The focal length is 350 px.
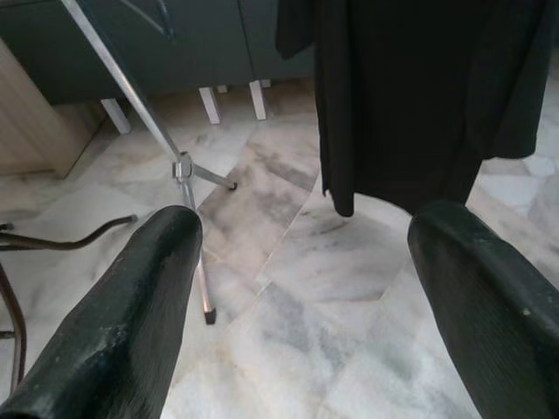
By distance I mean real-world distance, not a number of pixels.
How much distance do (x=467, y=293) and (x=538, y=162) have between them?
46.43 inches

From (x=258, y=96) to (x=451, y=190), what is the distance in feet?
2.714

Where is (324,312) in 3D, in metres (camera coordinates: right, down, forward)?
(0.093, 0.221, 0.800)

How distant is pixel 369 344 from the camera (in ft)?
2.433

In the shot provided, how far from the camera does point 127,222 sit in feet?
3.347

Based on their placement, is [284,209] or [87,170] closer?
[284,209]

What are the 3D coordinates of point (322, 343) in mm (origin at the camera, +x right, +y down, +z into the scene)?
(84, 276, 755)

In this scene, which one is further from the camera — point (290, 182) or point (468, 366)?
point (290, 182)

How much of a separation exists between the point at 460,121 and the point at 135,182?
1.018m

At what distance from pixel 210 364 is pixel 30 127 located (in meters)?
0.962

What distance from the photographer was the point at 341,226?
945mm

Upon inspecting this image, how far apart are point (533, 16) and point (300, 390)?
682 millimetres

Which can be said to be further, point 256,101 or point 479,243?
point 256,101

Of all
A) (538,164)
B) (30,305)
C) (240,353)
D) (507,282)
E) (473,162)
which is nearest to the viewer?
(507,282)

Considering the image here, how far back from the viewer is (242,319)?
81.4 centimetres

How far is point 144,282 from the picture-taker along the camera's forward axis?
2.58 inches

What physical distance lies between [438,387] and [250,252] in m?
0.514

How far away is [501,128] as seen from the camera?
41.6cm

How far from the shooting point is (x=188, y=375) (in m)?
0.744

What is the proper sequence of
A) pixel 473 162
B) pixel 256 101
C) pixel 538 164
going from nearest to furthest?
pixel 473 162
pixel 538 164
pixel 256 101

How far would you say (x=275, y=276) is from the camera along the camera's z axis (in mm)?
875

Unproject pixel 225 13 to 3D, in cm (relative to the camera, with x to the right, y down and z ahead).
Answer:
(-15.7, -54.5, 94.5)

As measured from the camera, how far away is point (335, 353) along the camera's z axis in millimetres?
738
